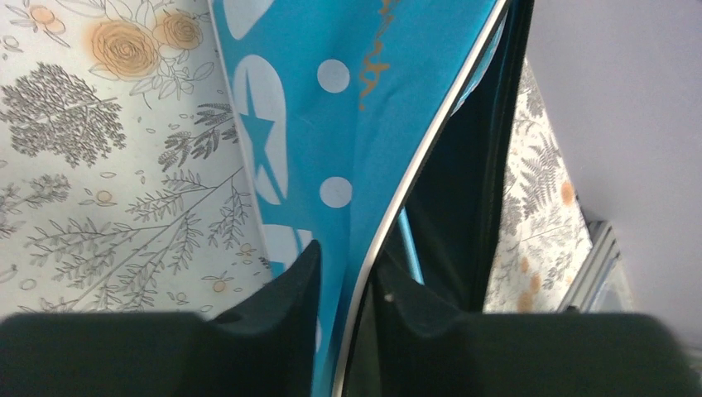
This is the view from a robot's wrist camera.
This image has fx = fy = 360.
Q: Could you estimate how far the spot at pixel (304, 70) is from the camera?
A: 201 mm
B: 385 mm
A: A
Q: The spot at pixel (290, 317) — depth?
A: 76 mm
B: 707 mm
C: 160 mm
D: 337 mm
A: A
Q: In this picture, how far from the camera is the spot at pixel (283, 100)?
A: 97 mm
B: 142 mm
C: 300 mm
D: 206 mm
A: D
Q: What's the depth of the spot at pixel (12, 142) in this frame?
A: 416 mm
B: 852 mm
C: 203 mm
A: C
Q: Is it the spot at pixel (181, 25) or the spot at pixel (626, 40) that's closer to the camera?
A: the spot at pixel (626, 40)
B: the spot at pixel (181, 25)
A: B
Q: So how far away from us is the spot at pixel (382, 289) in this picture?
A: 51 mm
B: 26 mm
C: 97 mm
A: C
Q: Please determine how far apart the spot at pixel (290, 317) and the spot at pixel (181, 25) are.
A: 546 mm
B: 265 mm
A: B
